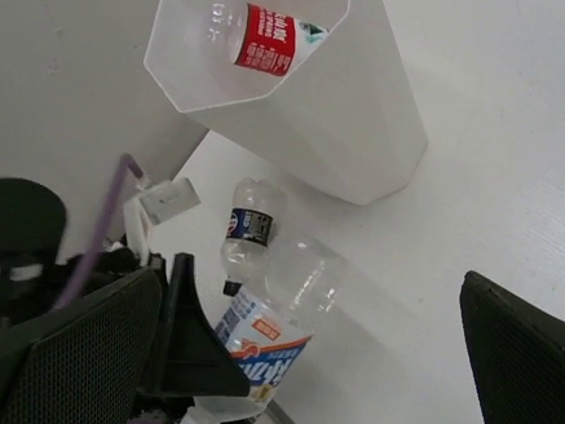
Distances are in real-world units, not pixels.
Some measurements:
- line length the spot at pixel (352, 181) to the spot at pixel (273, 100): 18.9 cm
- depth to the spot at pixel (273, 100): 39.4 cm
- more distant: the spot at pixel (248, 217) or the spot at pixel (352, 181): the spot at pixel (248, 217)
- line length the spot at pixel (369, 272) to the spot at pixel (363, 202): 8.6 cm
